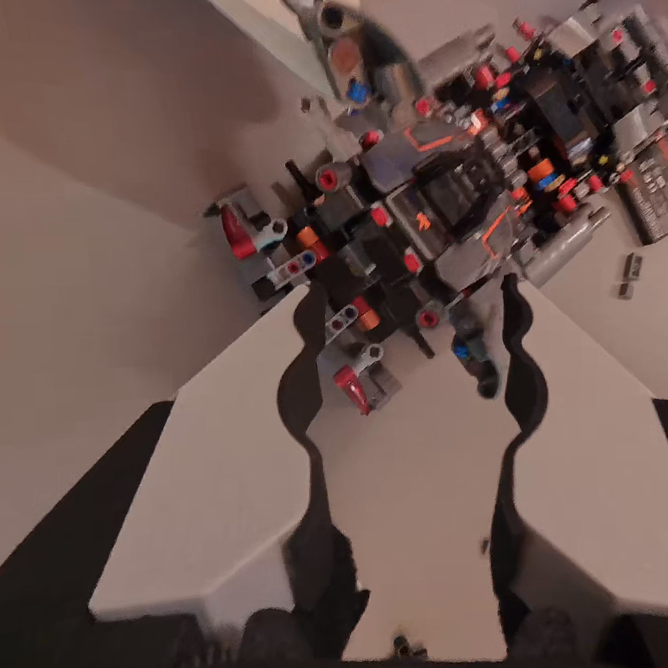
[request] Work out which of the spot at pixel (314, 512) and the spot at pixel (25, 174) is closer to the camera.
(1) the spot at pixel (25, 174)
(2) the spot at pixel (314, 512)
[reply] 2
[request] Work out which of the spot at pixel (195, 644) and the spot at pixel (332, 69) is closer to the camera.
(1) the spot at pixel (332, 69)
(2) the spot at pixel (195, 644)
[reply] 2
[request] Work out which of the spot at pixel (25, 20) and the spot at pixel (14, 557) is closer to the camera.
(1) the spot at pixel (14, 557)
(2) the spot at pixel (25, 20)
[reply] 1
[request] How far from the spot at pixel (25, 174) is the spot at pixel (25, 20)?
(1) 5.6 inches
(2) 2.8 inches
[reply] 2
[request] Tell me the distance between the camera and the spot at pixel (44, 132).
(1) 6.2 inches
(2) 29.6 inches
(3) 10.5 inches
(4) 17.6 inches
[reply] 3
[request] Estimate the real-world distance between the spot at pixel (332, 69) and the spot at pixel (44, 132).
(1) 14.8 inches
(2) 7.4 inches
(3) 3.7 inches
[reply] 2
